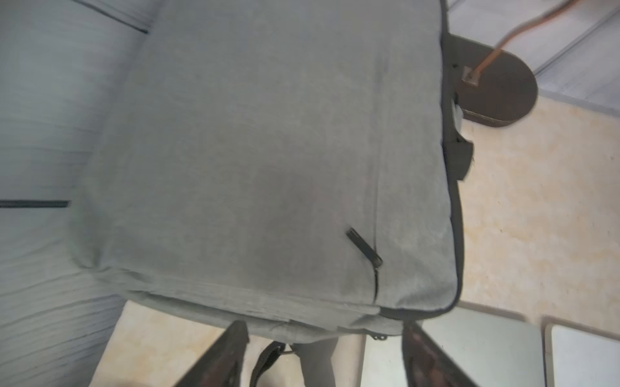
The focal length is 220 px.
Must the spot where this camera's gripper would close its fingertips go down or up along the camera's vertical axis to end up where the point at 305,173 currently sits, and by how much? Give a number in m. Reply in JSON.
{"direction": "up", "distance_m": 0.070}

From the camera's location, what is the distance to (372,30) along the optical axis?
23.5 cm

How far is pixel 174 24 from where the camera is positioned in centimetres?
20.9

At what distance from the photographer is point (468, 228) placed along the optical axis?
297 millimetres

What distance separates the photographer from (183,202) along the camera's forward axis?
17.5 centimetres

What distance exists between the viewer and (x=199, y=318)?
19.0cm

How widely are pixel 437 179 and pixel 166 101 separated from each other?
253 millimetres

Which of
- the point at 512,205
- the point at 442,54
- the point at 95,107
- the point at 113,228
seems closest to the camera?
the point at 113,228

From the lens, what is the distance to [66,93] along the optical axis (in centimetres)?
17.1

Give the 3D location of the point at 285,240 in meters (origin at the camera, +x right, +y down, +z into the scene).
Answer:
(-0.023, 0.032, 0.176)

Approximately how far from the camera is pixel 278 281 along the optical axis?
6.65 inches

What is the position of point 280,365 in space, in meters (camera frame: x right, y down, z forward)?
(-0.036, 0.168, 0.232)

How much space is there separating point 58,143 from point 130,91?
0.066 metres

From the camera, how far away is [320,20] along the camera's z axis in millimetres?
233

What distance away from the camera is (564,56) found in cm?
32.6

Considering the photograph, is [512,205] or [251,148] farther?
[512,205]

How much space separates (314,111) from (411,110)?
0.317 ft

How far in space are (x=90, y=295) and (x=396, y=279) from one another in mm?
310

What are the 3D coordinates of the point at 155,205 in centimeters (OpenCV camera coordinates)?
(-12.5, 0.5, 17.1)

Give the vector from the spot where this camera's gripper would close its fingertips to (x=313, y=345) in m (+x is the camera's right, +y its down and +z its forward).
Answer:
(-0.001, 0.098, 0.139)

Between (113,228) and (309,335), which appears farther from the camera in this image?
(309,335)

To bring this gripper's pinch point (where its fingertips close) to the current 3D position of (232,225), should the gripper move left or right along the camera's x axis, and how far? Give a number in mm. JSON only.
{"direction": "left", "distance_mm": 65}

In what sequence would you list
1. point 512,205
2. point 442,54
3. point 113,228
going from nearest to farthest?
1. point 113,228
2. point 442,54
3. point 512,205

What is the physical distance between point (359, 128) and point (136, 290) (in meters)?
0.240

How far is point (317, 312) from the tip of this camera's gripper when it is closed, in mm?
87

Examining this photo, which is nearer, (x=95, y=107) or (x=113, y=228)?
(x=113, y=228)

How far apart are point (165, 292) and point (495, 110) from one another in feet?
1.505
